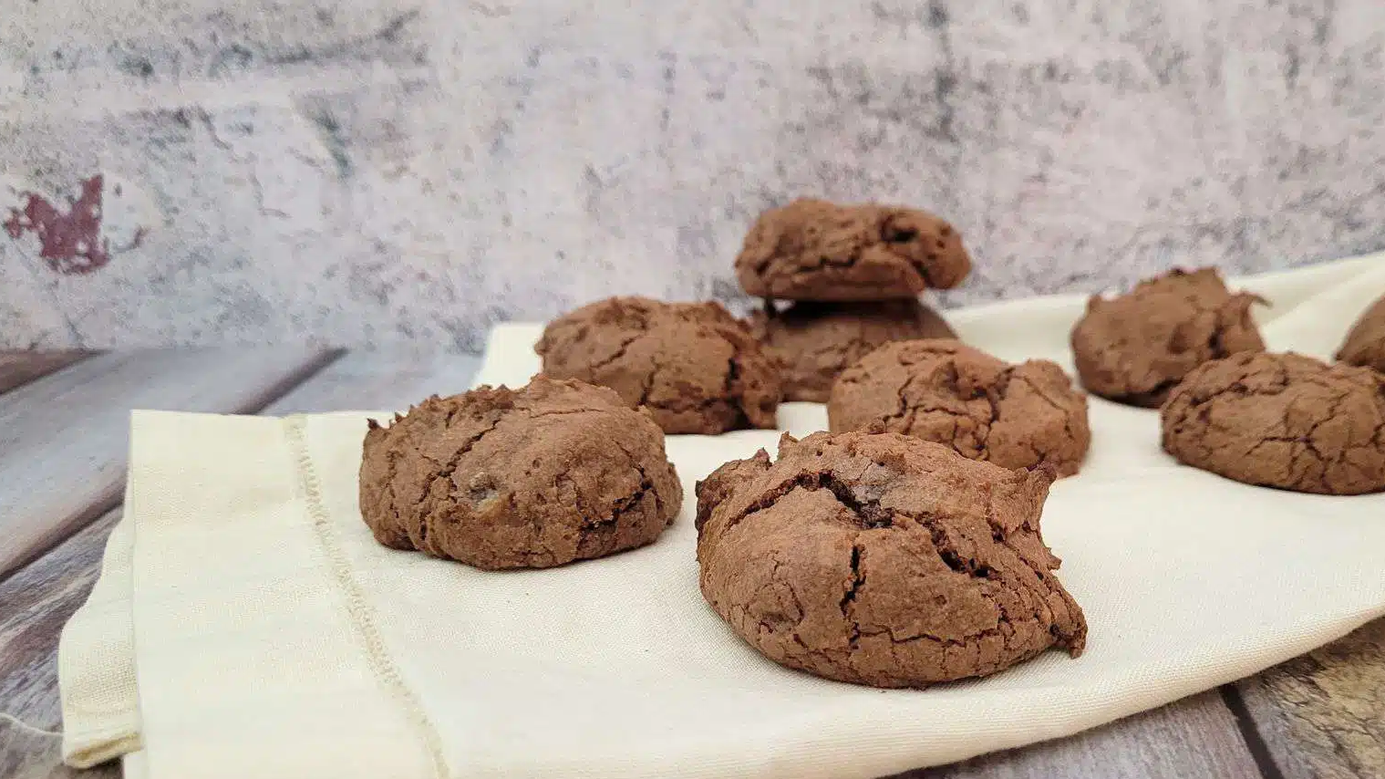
the chocolate cookie at x=883, y=561 longest visible dimension: 0.062 m.
the chocolate cookie at x=883, y=561 depth: 0.199 m.
